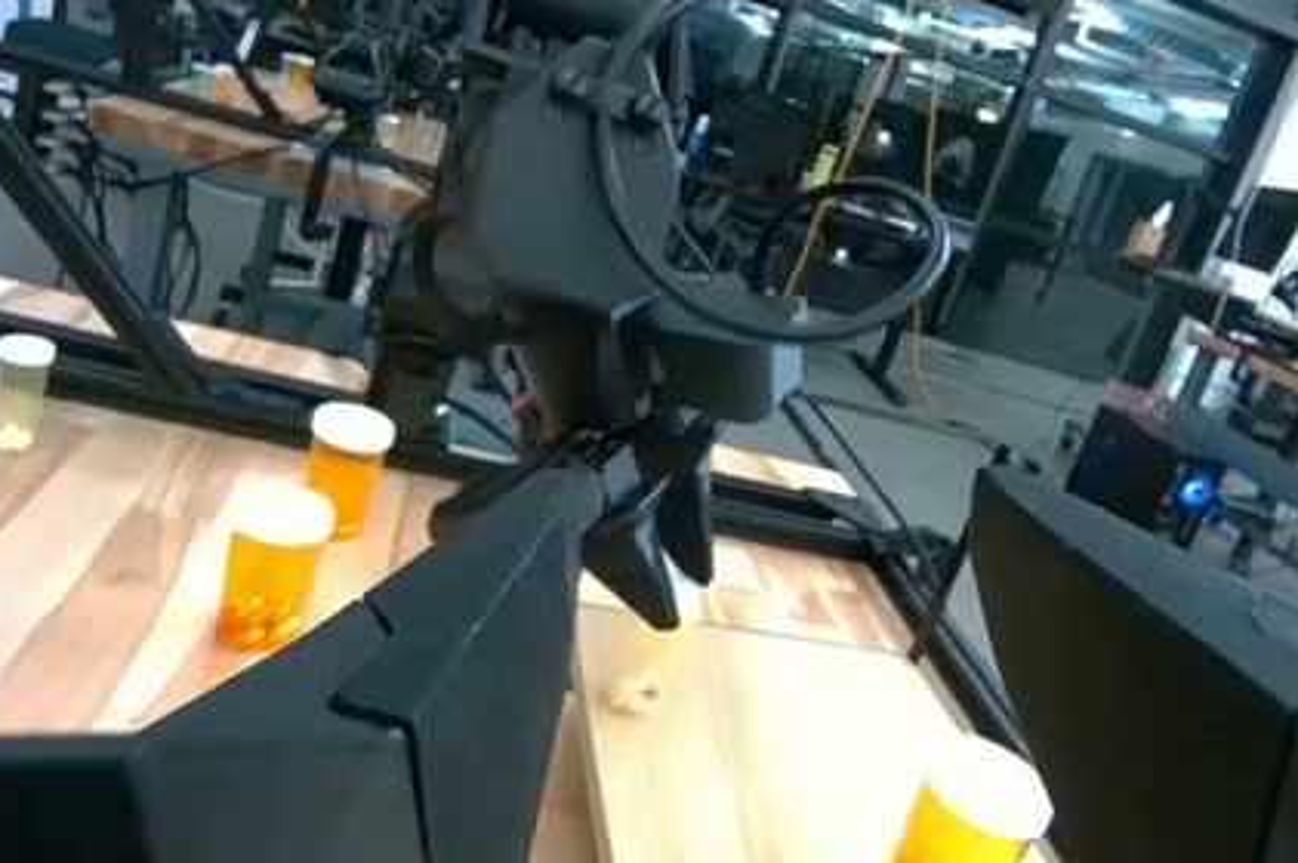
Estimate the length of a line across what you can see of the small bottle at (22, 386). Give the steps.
True size ≈ 6.7 cm
Opposite edges: (17, 452), (26, 335)
Apparent size = √((26 − 17)² + (452 − 335)²) = 117 px
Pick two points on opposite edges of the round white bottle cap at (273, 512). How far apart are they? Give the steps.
True size ≈ 4.3 cm
Opposite edges: (239, 505), (333, 524)
Apparent size = √((333 − 239)² + (524 − 505)²) = 96 px
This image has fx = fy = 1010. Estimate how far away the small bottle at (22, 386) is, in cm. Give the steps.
Depth = focal length × true size ÷ apparent size = 1010 × 6.7 ÷ 117 = 57.8 cm
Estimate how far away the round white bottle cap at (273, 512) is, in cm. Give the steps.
Depth = focal length × true size ÷ apparent size = 1010 × 4.3 ÷ 96 = 45.2 cm
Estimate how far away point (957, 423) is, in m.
4.685
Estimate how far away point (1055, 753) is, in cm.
8.7
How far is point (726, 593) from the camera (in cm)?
65.9
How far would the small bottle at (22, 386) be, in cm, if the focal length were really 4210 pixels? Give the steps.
Depth = focal length × true size ÷ apparent size = 4210 × 6.7 ÷ 117 = 241.1 cm
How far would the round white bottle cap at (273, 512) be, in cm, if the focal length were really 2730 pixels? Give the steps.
Depth = focal length × true size ÷ apparent size = 2730 × 4.3 ÷ 96 = 122.3 cm
